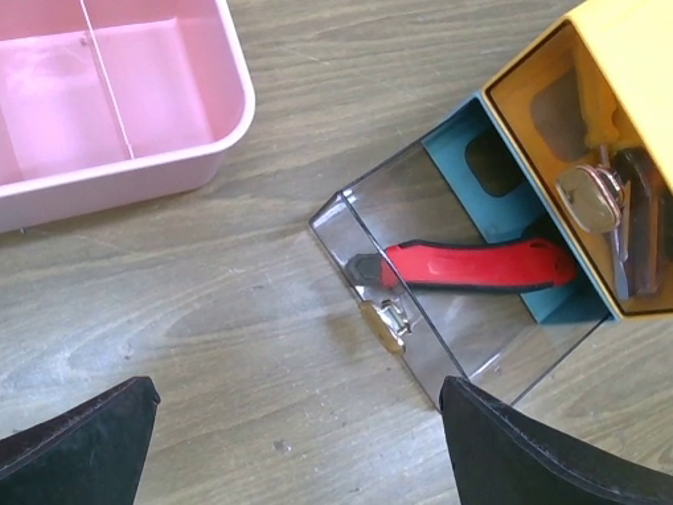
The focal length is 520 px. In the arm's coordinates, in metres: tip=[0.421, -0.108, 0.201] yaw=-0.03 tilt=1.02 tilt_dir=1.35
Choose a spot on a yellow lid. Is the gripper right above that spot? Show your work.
Yellow lid: at (664, 53)
Where the gripper would land: (224, 388)
Gap right in the picture ~ 0.188 m
Gap up in the picture ~ 0.157 m
Picture right, in the arm's axes = (cos(yaw), sin(yaw)) = (cos(-0.03), sin(-0.03)) = (1.000, -0.030)
Picture up, in the arm's axes = (-sin(yaw), cos(yaw)) = (0.030, 1.000)
Move = gap right * picture right + gap up * picture up = 0.188 * (1.000, -0.030) + 0.157 * (0.030, 1.000) = (0.193, 0.151) m
Target = tip + move = (0.421, -0.108) + (0.193, 0.151) = (0.614, 0.043) m
Distance to move = sqrt(0.193**2 + 0.151**2) = 0.245 m
Lined up (within 0.02 m)? 0.245 >= 0.02, so no
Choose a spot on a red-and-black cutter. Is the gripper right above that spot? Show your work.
Red-and-black cutter: at (522, 265)
Where the gripper would land: (224, 388)
Gap right in the picture ~ 0.196 m
Gap up in the picture ~ 0.081 m
Picture right, in the arm's axes = (cos(yaw), sin(yaw)) = (cos(-0.03), sin(-0.03)) = (1.000, -0.030)
Picture up, in the arm's axes = (-sin(yaw), cos(yaw)) = (0.030, 1.000)
Move = gap right * picture right + gap up * picture up = 0.196 * (1.000, -0.030) + 0.081 * (0.030, 1.000) = (0.198, 0.075) m
Target = tip + move = (0.421, -0.108) + (0.198, 0.075) = (0.619, -0.033) m
Distance to move = sqrt(0.198**2 + 0.075**2) = 0.212 m
Lined up (within 0.02 m)? 0.212 >= 0.02, so no
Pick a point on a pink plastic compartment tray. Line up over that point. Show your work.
Pink plastic compartment tray: at (111, 102)
Where the gripper would land: (224, 388)
Gap right in the picture ~ -0.072 m
Gap up in the picture ~ 0.172 m
Picture right, in the arm's axes = (cos(yaw), sin(yaw)) = (cos(-0.03), sin(-0.03)) = (1.000, -0.030)
Picture up, in the arm's axes = (-sin(yaw), cos(yaw)) = (0.030, 1.000)
Move = gap right * picture right + gap up * picture up = -0.072 * (1.000, -0.030) + 0.172 * (0.030, 1.000) = (-0.067, 0.174) m
Target = tip + move = (0.421, -0.108) + (-0.067, 0.174) = (0.354, 0.066) m
Distance to move = sqrt((-0.067)**2 + 0.174**2) = 0.186 m
Already lined up (within 0.02 m)? 0.186 >= 0.02, so no
